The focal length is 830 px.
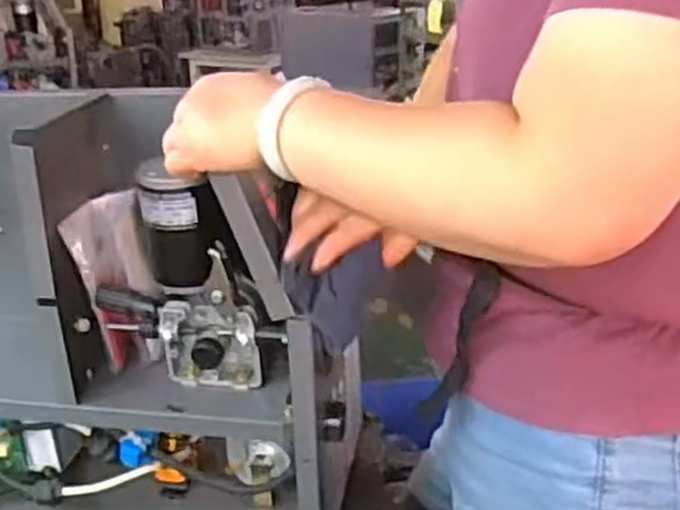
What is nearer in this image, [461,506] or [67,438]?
[461,506]

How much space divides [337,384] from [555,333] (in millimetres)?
271

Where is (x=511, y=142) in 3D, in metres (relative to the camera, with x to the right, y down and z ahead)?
(0.094, -0.061, 0.471)

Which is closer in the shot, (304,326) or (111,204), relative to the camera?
(304,326)

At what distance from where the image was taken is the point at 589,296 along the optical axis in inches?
23.68

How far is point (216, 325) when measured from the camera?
75.0 cm

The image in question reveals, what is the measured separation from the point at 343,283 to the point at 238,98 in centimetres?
16.4

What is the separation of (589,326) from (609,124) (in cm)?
21.1

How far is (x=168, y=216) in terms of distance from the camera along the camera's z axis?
735mm

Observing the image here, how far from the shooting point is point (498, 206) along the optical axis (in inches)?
18.73

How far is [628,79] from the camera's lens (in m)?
0.443

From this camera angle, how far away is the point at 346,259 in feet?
2.164

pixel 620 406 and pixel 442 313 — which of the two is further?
pixel 442 313

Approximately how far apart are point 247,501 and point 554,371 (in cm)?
38.6

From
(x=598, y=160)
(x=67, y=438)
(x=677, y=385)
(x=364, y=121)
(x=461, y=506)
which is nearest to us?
(x=598, y=160)

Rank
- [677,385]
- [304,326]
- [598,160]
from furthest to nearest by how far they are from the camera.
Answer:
1. [304,326]
2. [677,385]
3. [598,160]

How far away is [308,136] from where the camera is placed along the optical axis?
0.562 m

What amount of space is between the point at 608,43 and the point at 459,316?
300mm

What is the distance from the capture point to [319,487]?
73.0 cm

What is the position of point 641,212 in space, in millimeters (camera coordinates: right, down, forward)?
(166, -23, 472)

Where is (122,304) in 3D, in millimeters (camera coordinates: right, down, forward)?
(-199, 45, 748)

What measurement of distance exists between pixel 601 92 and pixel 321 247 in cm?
26.5

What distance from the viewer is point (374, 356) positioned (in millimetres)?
1977
